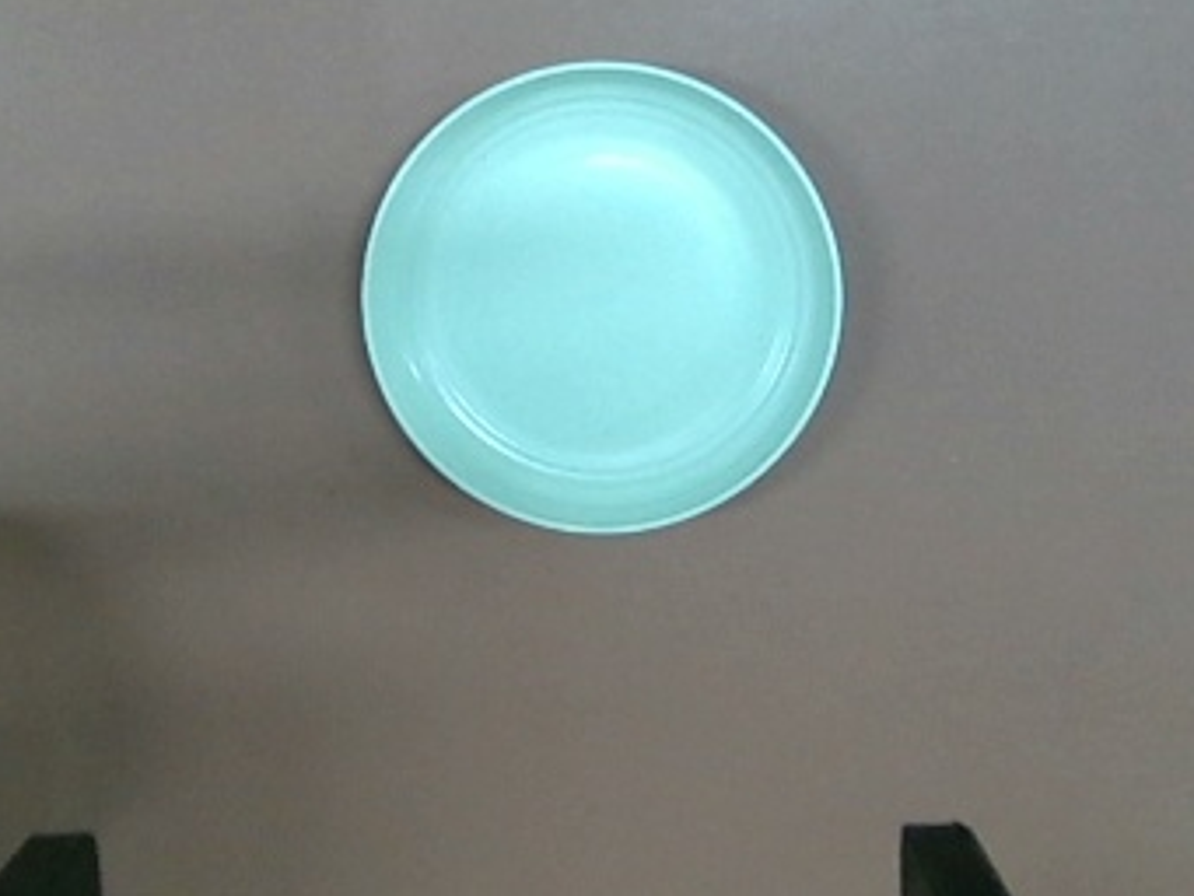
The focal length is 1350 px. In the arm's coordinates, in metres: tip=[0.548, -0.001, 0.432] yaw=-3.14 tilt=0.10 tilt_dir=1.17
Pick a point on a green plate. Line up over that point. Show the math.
Green plate: pixel (604, 295)
Where the gripper would land: (619, 259)
Error right in the image ≈ -0.007 m
Error up in the image ≈ -0.016 m
Image right, in the arm's axes = (cos(yaw), sin(yaw)) = (cos(-3.14), sin(-3.14)) = (-1.000, -0.002)
Image up, in the arm's axes = (-sin(yaw), cos(yaw)) = (0.002, -1.000)
Move = error right × image right + error up × image up = -0.007 × (-1.000, -0.002) + (-0.016) × (0.002, -1.000) = (0.007, 0.016) m
New position = tip + move = (0.548, -0.001) + (0.007, 0.016) = (0.555, 0.015) m
Length of the move = √(0.007² + 0.016²) = 0.017 m
Lined up before the move (within 0.02 m)? 0.017 < 0.02, so yes
